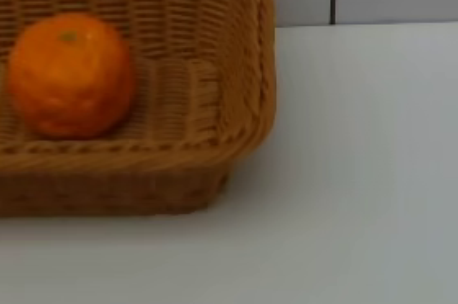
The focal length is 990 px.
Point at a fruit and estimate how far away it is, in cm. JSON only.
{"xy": [72, 71], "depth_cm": 55.0}
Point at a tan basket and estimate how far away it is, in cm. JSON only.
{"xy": [195, 15], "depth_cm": 62.8}
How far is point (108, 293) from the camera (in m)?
0.51
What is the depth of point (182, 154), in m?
0.49
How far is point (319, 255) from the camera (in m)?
0.53
